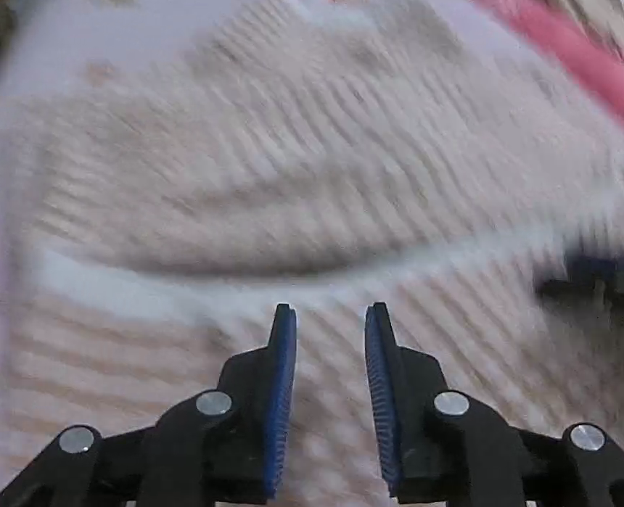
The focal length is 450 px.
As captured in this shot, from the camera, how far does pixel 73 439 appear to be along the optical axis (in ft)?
0.226

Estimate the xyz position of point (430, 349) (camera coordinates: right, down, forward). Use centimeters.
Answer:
(4.5, 3.7, 16.5)

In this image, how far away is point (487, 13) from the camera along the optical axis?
0.482 metres

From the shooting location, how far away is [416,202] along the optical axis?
0.675 ft

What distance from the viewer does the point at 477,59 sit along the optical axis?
343mm

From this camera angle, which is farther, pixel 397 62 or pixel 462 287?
pixel 397 62

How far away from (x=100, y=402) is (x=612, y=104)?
517 millimetres

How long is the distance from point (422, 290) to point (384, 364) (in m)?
0.089

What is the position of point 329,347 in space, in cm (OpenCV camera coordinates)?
(0.6, 3.5, 16.2)

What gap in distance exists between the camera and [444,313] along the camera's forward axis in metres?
0.174

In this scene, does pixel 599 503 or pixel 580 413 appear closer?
pixel 599 503

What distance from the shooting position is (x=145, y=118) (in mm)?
221

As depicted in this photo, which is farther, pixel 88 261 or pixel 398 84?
pixel 398 84

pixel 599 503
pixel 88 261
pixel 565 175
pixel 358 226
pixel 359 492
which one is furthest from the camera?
pixel 565 175

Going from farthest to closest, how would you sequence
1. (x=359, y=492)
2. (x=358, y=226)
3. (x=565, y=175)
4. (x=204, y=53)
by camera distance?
(x=204, y=53)
(x=565, y=175)
(x=358, y=226)
(x=359, y=492)

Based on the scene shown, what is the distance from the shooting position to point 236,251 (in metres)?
0.178

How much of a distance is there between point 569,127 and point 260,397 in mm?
320

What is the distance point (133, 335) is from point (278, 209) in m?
0.084

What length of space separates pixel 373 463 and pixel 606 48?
0.591 m

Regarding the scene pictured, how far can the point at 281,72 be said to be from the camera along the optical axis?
0.299 m

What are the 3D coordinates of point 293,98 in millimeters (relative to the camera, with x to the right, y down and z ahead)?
(-11, -91, 250)

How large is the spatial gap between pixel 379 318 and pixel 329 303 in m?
0.064

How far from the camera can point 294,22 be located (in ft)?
1.116
